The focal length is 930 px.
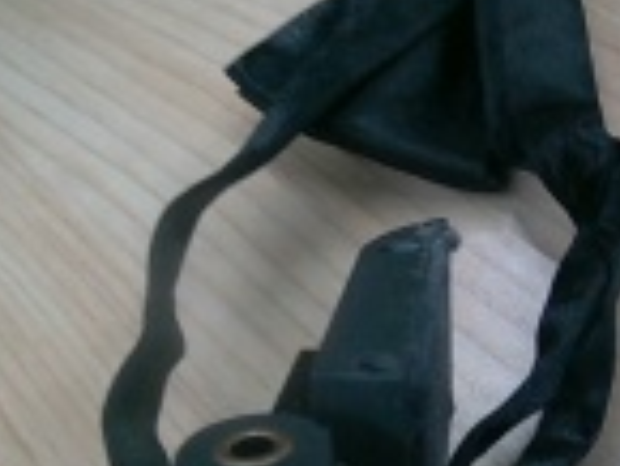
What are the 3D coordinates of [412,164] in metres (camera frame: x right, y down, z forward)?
(0.015, -0.010, 0.137)

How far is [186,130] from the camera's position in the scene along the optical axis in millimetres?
172

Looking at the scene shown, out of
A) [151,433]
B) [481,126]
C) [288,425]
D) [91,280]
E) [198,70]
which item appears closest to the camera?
[288,425]

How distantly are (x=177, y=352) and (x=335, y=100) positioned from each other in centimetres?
4.3

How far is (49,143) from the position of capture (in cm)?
18.3

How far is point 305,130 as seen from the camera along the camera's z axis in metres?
0.140

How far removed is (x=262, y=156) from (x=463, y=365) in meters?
0.041

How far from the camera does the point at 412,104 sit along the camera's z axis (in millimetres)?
138

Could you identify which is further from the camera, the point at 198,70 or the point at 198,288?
the point at 198,70

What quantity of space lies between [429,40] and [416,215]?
2.7cm

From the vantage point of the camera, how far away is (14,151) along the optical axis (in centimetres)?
18.4

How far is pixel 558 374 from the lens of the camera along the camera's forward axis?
104 mm

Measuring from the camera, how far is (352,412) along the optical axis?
0.234 feet

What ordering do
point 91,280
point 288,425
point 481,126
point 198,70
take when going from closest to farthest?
point 288,425
point 481,126
point 91,280
point 198,70

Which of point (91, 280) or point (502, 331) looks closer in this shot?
point (502, 331)

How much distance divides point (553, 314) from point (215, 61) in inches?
3.76

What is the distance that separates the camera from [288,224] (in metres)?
0.150

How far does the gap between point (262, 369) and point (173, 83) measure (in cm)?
6.8

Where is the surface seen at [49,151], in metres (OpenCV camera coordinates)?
(-0.045, -0.014, 0.181)

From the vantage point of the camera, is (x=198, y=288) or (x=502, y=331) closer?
(x=502, y=331)

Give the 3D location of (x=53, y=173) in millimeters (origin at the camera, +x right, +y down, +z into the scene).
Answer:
(-43, -10, 177)

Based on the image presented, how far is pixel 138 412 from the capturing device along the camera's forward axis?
0.110 meters

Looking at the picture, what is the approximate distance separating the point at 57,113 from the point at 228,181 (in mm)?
65
